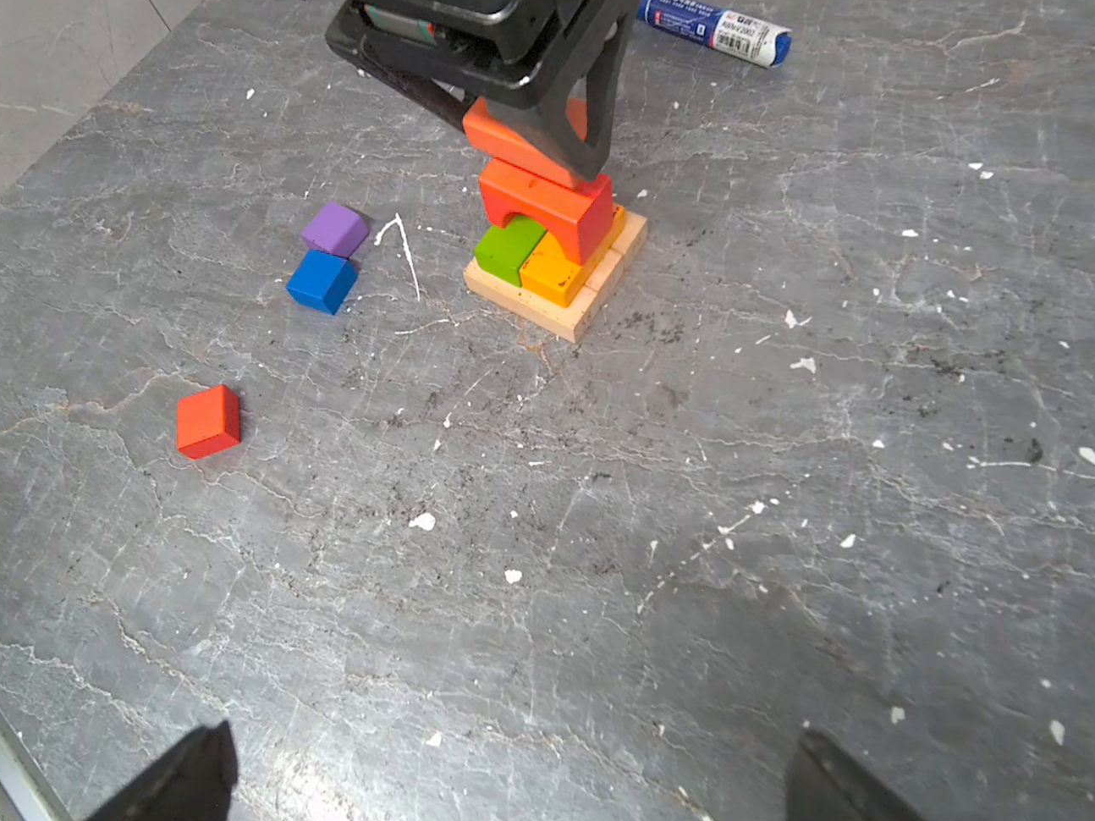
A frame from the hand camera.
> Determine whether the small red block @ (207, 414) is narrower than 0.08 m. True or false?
true
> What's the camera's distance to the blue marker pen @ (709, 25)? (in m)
approx. 0.357 m
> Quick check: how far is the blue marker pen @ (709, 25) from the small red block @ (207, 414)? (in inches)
approx. 14.7 in
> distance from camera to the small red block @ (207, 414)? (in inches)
approx. 12.4 in
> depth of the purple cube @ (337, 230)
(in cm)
approx. 35.2 cm
